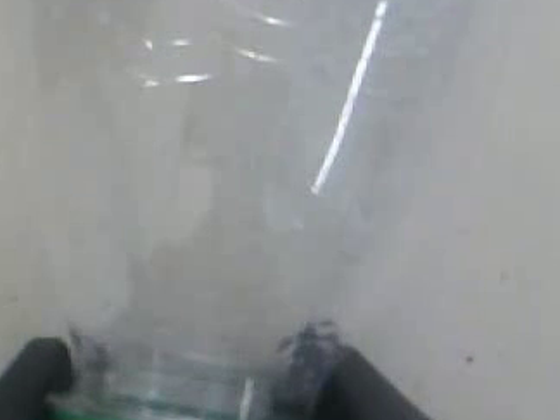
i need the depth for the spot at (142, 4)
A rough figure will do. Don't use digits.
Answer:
Fifteen centimetres.
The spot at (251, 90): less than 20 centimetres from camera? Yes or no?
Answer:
Yes.
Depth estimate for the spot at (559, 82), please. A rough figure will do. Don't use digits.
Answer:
Fourteen centimetres.
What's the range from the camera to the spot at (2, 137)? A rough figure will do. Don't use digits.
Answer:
Fourteen centimetres.
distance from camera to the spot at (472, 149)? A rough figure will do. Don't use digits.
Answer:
Fourteen centimetres.
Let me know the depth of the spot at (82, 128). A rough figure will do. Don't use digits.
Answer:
Fourteen centimetres.
